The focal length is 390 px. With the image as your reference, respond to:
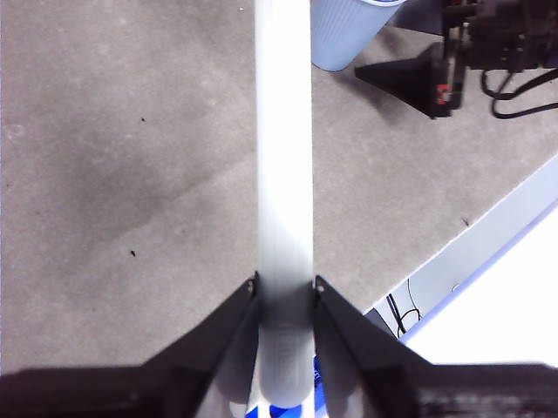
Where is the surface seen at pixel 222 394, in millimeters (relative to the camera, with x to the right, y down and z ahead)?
(-14, 41, 88)

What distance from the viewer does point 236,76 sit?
1.295ft

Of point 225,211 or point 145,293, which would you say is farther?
point 225,211

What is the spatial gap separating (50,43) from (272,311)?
36.2 centimetres

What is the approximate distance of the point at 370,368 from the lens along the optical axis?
0.076m

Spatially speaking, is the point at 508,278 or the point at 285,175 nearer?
the point at 285,175

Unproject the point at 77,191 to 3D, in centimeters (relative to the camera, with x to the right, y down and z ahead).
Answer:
(-16.9, -1.5, 32.3)

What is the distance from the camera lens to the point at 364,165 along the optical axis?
1.318 ft

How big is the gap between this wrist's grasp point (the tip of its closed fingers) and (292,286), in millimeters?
17

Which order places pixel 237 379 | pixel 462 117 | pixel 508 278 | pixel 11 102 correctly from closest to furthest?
pixel 237 379
pixel 11 102
pixel 508 278
pixel 462 117

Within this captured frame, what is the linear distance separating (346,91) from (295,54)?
1.062 feet

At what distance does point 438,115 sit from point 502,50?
0.234ft

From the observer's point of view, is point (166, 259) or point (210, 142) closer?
point (166, 259)

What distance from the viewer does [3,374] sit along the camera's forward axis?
0.901ft

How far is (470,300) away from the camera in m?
0.386

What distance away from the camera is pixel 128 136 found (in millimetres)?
347

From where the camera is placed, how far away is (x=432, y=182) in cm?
41.6

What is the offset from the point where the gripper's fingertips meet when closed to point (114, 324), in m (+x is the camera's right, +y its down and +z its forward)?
(-0.129, 0.060, 0.169)

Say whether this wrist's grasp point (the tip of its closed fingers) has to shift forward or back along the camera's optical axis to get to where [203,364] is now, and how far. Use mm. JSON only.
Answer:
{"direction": "back", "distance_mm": 54}

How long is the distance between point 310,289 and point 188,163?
260 mm

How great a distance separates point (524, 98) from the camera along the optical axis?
0.488 metres

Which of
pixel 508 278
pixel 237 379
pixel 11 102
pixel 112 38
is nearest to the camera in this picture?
pixel 237 379

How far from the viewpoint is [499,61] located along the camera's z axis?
0.311 meters

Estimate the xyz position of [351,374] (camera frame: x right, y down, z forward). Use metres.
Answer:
(0.014, 0.035, 0.085)

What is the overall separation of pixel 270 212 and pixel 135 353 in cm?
23.8

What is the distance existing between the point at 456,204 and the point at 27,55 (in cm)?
43.0

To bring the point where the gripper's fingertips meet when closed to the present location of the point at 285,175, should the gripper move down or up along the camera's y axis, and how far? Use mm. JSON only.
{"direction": "up", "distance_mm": 37}
